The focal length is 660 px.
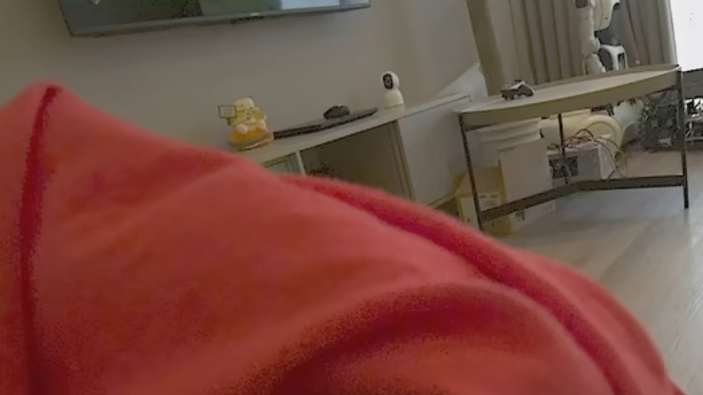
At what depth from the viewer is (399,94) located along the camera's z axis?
8.932 ft

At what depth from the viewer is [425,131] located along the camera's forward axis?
240.2 centimetres

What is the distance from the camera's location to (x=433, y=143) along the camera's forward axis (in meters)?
2.437

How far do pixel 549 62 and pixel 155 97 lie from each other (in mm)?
2402

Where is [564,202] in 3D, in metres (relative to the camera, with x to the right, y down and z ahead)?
(0.870, 0.021, 2.664)

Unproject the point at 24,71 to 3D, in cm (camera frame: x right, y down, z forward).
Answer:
(-77.7, -29.3, 177.6)

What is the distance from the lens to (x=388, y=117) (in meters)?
2.274

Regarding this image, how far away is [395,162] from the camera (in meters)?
2.345

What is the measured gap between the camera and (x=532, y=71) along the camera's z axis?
3.794m

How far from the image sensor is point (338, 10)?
2581 mm

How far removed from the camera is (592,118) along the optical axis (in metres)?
3.096

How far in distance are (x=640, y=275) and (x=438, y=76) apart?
167.3cm

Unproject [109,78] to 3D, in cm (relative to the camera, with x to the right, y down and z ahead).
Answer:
(-64.4, -31.1, 196.3)

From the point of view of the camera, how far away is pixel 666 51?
346.3cm
